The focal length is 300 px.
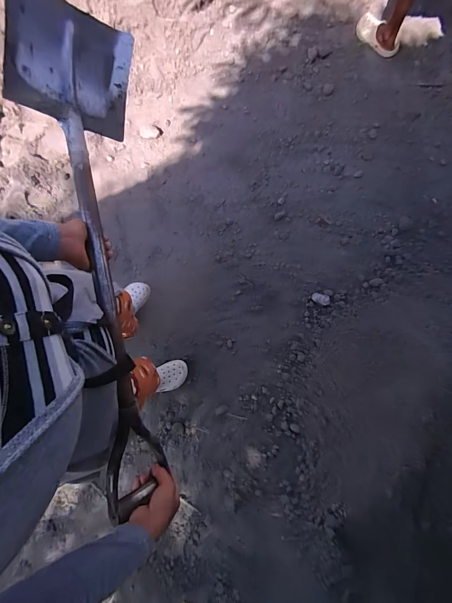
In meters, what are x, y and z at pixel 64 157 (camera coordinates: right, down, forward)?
(-0.848, -0.760, 1.527)

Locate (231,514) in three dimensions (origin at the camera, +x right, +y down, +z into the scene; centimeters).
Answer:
(1.8, 82.2, 121.9)

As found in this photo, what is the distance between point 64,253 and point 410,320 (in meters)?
1.317

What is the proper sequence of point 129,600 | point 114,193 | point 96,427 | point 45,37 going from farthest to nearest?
point 114,193 > point 129,600 > point 45,37 > point 96,427

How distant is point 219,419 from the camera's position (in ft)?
4.255

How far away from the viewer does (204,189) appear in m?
1.540

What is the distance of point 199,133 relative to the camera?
1593 mm

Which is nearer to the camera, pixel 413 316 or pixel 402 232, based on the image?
pixel 413 316

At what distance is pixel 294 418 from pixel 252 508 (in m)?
0.374

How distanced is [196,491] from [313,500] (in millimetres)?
455

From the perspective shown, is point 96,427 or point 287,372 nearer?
point 96,427

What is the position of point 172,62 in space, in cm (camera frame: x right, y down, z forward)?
(-31.0, -137.8, 166.0)

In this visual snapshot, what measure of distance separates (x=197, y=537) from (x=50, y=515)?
0.572 meters

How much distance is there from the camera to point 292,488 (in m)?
1.192

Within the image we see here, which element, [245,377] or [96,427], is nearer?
[96,427]

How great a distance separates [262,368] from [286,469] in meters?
0.394

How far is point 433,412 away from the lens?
41.75 inches

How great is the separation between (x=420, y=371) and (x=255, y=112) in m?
1.510

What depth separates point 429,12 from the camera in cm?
180.4

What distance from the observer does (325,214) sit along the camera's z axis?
1.528 m

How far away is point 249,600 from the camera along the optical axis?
1152mm

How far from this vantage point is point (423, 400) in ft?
3.551

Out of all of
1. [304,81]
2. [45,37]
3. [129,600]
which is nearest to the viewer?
[45,37]
